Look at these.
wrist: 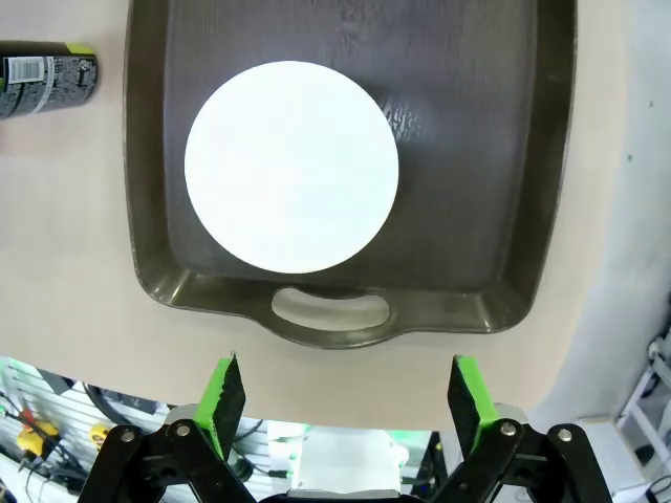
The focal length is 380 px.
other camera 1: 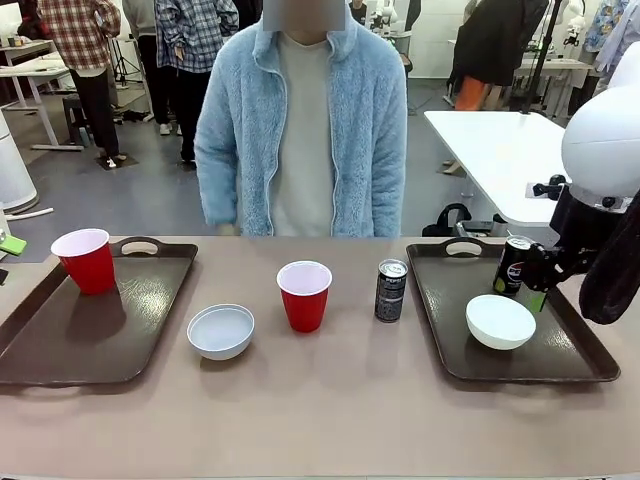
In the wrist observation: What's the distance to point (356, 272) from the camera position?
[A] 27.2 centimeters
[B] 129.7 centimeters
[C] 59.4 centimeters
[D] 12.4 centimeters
A
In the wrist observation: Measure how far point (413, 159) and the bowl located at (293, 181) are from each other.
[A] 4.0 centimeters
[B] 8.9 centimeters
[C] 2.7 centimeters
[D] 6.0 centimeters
B
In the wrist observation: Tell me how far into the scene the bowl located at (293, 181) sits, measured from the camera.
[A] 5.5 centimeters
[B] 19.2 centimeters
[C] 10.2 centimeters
B
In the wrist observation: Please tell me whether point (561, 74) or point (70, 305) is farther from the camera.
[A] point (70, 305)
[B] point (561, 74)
A
